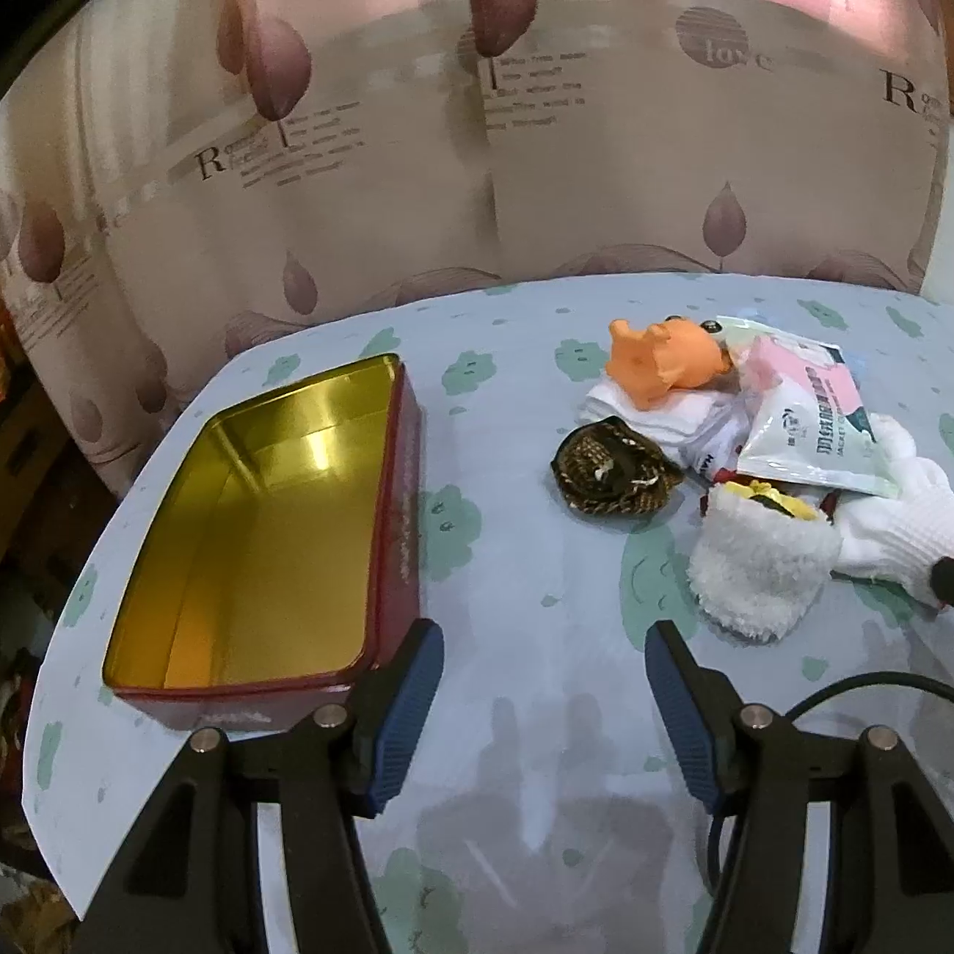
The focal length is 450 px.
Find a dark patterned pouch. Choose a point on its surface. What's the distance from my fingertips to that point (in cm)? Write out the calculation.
Where the fingertips would meet: pixel (541, 622), depth ≈ 13.1 cm
Dark patterned pouch: pixel (613, 478), depth ≈ 22.4 cm
Forward = object depth − fingertip depth = 22.4 − 13.1 = 9.3 cm
Right of the fingertips ≈ 3.6 cm
Down from the fingertips ≈ -4.8 cm
Straight-line distance = √(forward² + right² + down²) = √(9.3² + 3.6² + (-4.8)²) = 11.1 cm
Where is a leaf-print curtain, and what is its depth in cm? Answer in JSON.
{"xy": [550, 162], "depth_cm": 35.1}
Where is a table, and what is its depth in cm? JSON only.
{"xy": [521, 580], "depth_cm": 21.3}
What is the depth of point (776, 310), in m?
0.380
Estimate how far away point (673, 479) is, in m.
0.219
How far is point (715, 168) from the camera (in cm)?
35.1
